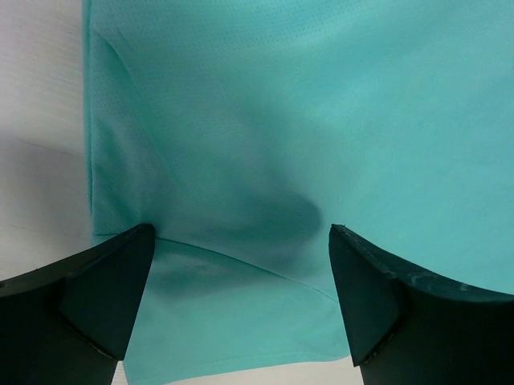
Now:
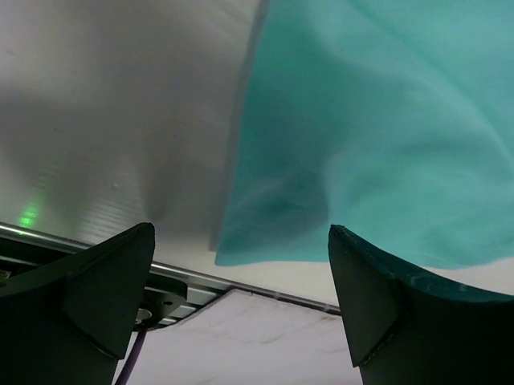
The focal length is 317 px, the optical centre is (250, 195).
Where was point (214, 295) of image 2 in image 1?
out of view
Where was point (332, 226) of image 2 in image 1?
on the gripper
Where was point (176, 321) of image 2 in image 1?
out of view
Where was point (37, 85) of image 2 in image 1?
out of view
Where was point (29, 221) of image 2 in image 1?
out of view
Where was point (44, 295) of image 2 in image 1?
on the gripper
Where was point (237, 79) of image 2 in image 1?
hidden
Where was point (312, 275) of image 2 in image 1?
out of view
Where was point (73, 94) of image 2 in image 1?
out of view
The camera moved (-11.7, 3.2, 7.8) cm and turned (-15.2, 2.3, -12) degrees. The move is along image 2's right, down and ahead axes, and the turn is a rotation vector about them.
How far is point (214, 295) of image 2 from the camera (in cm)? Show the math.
Match in image 1: out of view, so can't triangulate
Estimated depth ~ 22.0 cm
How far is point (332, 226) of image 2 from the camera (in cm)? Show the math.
Match in image 1: it moves with the camera, so can't triangulate
Estimated depth ~ 14.4 cm
